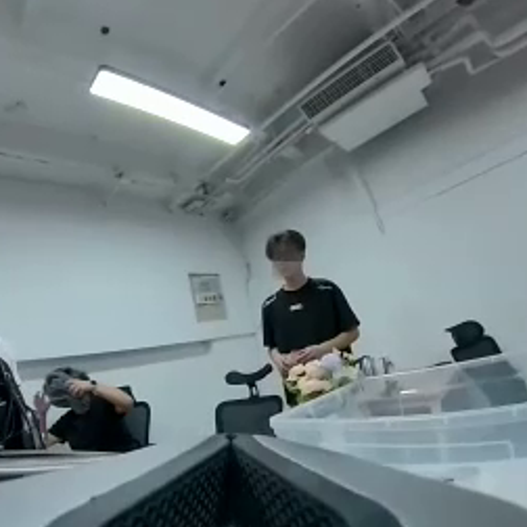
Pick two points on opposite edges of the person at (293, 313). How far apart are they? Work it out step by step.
Physical size ~ 48.3 cm
Edges: (262, 326), (344, 293)
Size in pixels = sqrt((344 - 262)**2 + (326 - 293)**2) = 88 px
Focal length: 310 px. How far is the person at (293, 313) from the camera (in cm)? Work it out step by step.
Depth = focal length * physical size / size in pixels = 310 * 48.3 / 88 = 170.1 cm
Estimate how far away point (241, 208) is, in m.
4.135
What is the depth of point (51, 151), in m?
2.368
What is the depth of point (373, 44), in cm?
194.1
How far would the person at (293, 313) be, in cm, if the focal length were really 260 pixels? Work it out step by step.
Depth = focal length * physical size / size in pixels = 260 * 48.3 / 88 = 142.7 cm
